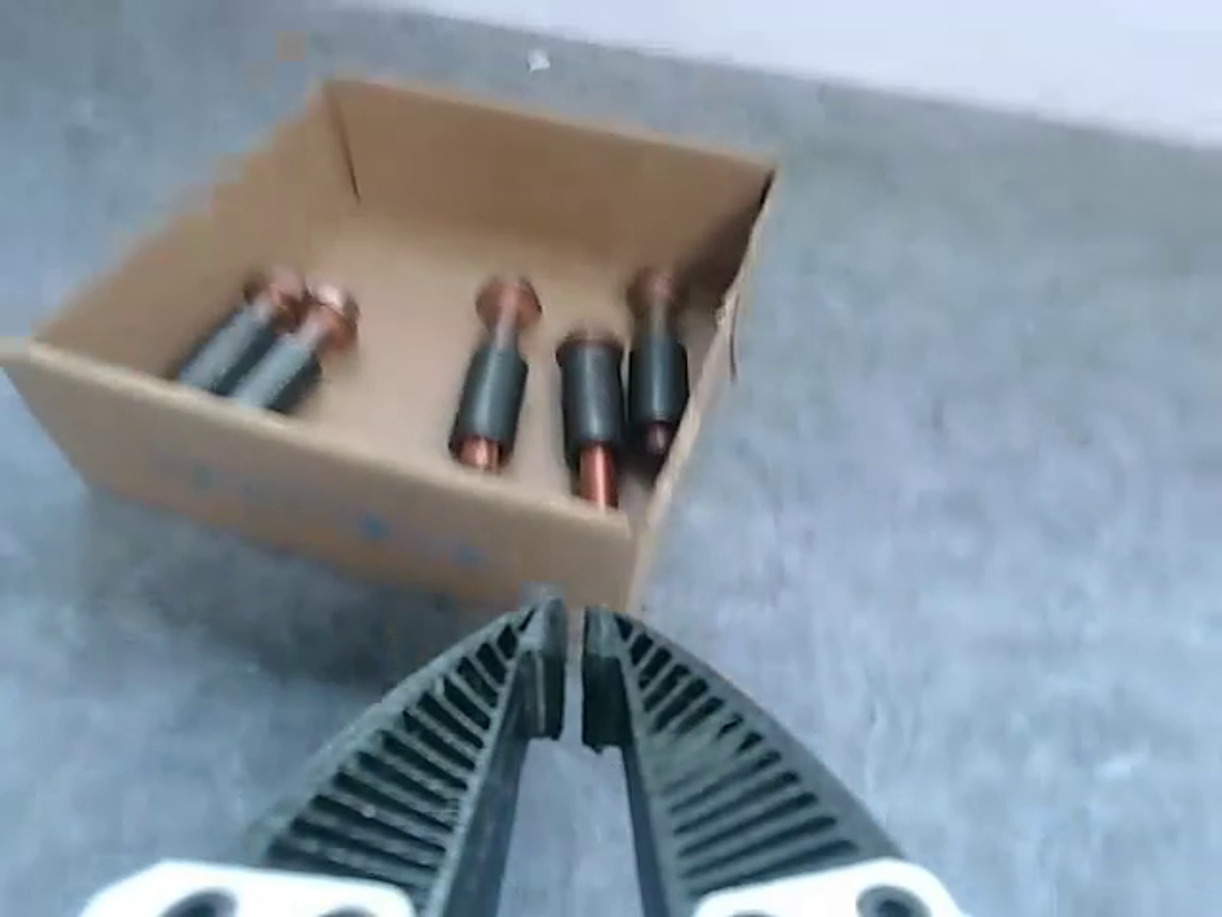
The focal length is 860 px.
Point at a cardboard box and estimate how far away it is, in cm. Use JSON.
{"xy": [401, 195], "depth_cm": 31.6}
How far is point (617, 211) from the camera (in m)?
0.293
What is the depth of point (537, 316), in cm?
28.6
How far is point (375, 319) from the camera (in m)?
0.285
